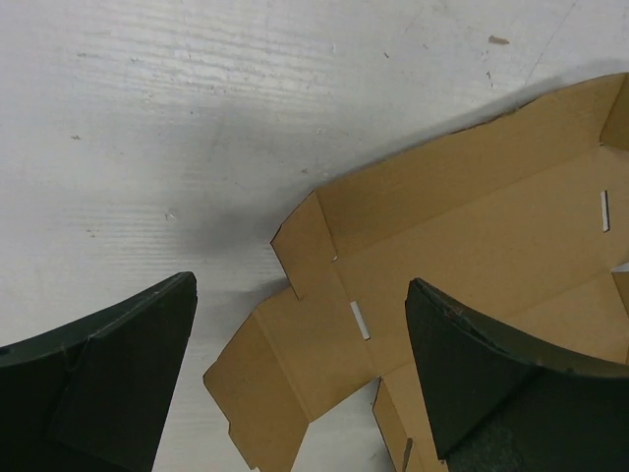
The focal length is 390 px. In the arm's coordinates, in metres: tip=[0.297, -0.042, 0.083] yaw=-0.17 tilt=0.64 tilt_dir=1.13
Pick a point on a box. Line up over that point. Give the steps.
Box: pixel (505, 211)
Going straight down, the gripper lands at: (288, 256)
Gap right in the image ≈ 0.137 m
Gap up in the image ≈ 0.010 m
Image right, in the arm's axes = (cos(yaw), sin(yaw)) = (cos(-0.17), sin(-0.17)) = (0.986, -0.169)
Image up, in the arm's axes = (-sin(yaw), cos(yaw)) = (0.169, 0.986)
Move = gap right * image right + gap up * image up = 0.137 * (0.986, -0.169) + 0.010 * (0.169, 0.986) = (0.137, -0.013) m
New position = tip + move = (0.297, -0.042) + (0.137, -0.013) = (0.434, -0.055) m
Length of the move = sqrt(0.137^2 + (-0.013)^2) = 0.138 m
Already lined up (within 0.02 m)? 0.138 >= 0.02, so no
